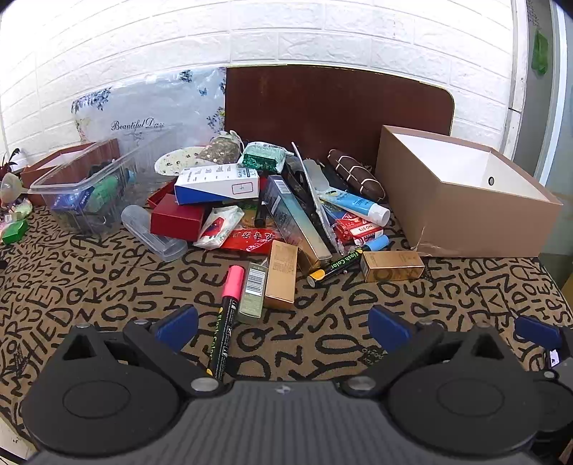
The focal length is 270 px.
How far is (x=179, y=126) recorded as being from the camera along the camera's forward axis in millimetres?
534

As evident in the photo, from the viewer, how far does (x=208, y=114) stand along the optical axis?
0.516 m

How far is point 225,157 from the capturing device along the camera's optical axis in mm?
438

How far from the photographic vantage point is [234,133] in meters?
0.482

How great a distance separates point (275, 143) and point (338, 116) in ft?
0.479

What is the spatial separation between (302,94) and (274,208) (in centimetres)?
27.9

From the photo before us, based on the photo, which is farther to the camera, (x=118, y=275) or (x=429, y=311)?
(x=118, y=275)

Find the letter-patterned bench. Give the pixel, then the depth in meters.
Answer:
(107, 286), 0.294 meters

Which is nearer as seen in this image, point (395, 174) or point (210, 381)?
point (210, 381)

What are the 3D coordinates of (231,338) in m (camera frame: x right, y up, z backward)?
(-0.050, -0.096, -0.249)

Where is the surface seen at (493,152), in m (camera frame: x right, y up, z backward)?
(0.491, 0.210, -0.448)

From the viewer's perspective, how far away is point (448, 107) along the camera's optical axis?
0.433 meters

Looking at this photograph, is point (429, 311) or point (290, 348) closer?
point (290, 348)

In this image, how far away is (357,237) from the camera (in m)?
0.363

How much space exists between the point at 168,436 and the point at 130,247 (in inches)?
15.21

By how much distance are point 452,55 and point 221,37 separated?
51.7cm

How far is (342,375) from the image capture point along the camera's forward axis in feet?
0.688

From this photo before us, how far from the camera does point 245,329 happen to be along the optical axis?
26.0 centimetres
